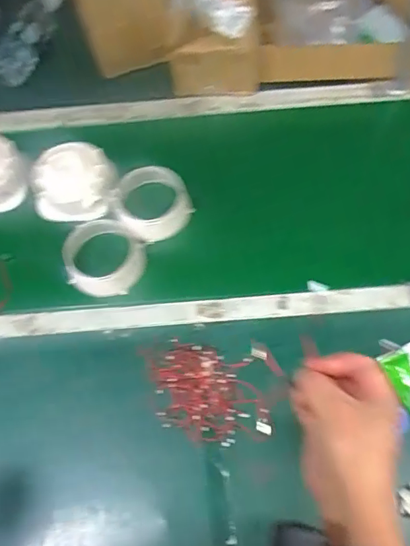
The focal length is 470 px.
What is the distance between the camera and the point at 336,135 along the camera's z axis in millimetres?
1007

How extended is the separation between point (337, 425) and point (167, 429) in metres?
0.416

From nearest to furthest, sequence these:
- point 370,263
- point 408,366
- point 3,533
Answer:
1. point 3,533
2. point 408,366
3. point 370,263

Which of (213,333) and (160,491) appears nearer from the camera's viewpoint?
(160,491)

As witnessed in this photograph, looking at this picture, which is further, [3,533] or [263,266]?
[263,266]

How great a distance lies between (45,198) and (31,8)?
0.430 meters

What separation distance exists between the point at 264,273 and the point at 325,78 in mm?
395

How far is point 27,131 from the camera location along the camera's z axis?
3.341 ft

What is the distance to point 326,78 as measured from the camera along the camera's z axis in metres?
0.991

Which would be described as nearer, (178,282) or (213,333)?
(213,333)

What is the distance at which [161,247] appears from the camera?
965mm

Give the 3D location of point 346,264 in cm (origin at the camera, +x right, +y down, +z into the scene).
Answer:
(28.9, -1.3, 96.2)

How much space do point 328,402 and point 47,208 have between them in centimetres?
68.6

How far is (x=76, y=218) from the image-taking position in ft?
2.911

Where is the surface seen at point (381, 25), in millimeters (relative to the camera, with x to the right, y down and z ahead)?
(340, -463, 980)

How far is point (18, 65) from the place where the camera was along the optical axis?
3.259 ft

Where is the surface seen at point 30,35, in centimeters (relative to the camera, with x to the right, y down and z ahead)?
(-35.0, -46.5, 105.2)

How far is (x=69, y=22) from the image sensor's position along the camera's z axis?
99.7 centimetres

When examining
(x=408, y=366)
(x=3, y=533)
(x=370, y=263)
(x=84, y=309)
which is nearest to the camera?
(x=3, y=533)

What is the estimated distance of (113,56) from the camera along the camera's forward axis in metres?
1.028

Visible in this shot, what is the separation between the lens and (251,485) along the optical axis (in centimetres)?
65.6

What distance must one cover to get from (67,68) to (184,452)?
837 mm

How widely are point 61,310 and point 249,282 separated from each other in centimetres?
38.5
